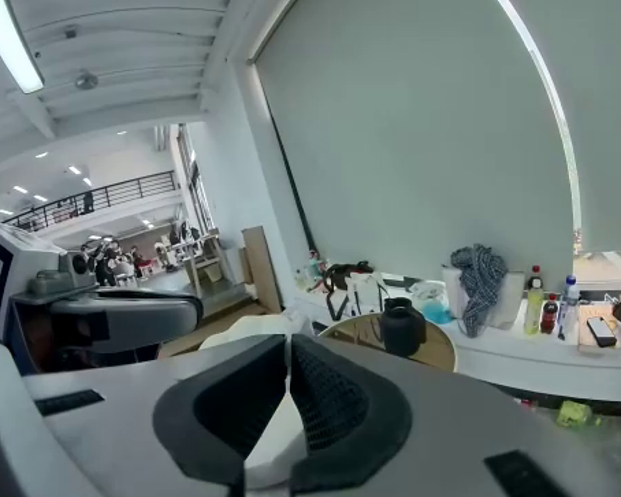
**Question:** What's the distance to the spot at pixel <230, 196> from the camera position?
[a] 10.7 feet [b] 7.7 feet
**Answer:** [b] 7.7 feet

**Question:** What's the distance to the spot at pixel <411, 201> from the camera position?
[a] 3.3 feet [b] 1.6 feet
**Answer:** [a] 3.3 feet

**Question:** What's the distance to the spot at pixel <148, 85> from the camera position?
[a] 4.8 feet [b] 1.1 feet [c] 1.8 feet [d] 3.0 feet
**Answer:** [a] 4.8 feet

**Question:** What's the distance to the spot at pixel <415, 285> from the camera position?
[a] 2.0 feet [b] 3.5 feet [c] 6.2 feet [d] 10.9 feet
**Answer:** [b] 3.5 feet

**Question:** What's the distance to the spot at pixel <445, 310> from the camera position?
[a] 1.1 feet [b] 0.7 feet [c] 3.1 feet [d] 1.9 feet
**Answer:** [c] 3.1 feet

**Question:** What's the distance to the spot at pixel <116, 188> from the camera position?
[a] 15.3 feet [b] 8.8 feet [c] 5.0 feet
**Answer:** [a] 15.3 feet

